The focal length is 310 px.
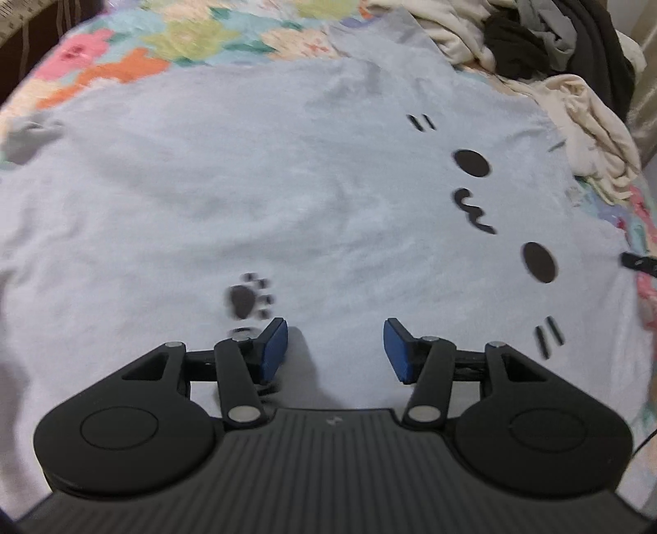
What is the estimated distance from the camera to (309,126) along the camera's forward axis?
266mm

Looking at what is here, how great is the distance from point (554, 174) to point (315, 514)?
1.438 ft

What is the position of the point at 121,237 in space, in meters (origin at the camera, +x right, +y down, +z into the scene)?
(-0.154, -0.014, 0.184)

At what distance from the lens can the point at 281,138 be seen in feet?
0.823

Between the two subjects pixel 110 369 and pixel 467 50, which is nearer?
pixel 110 369

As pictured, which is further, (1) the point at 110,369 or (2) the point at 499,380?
(1) the point at 110,369

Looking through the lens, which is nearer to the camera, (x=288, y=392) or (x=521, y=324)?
(x=288, y=392)

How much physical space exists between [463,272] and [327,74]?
269mm

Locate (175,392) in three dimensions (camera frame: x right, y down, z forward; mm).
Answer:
(-39, 33, 63)

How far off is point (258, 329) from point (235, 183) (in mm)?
112

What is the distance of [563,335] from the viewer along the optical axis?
0.693 feet

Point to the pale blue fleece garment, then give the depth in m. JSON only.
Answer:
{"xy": [288, 184], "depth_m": 0.227}

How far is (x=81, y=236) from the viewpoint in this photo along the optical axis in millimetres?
176

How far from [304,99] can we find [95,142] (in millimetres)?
218

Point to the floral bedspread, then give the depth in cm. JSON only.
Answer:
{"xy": [123, 62], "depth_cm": 27.7}

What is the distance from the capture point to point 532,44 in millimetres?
396

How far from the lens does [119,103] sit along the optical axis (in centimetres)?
24.1

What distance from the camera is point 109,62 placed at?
0.897 feet

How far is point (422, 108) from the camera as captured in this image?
32.6 centimetres
